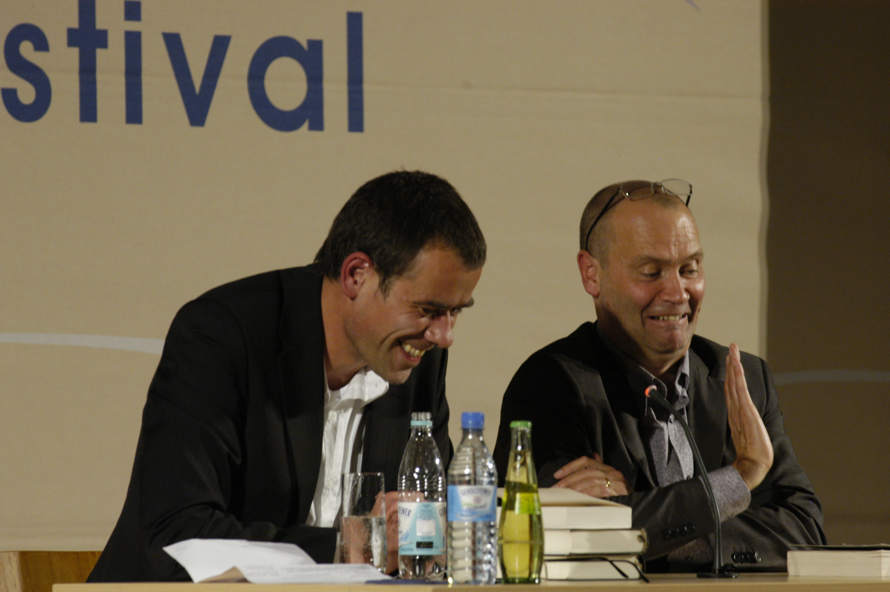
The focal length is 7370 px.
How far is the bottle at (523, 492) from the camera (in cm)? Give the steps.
Opposite edges: (521, 421), (520, 583)
Physical size across the line of sight ≈ 21.5 cm
Apparent size = √((521 − 520)² + (583 − 421)²) = 162 px
Distance = focal length × physical size ÷ apparent size = 7370 × 21.5 ÷ 162 = 978.1 cm
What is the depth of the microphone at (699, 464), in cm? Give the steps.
Opposite edges: (654, 387), (709, 577)
Physical size across the line of sight ≈ 26.8 cm
Apparent size = √((709 − 654)² + (577 − 387)²) = 198 px
Distance = focal length × physical size ÷ apparent size = 7370 × 26.8 ÷ 198 = 997.6 cm
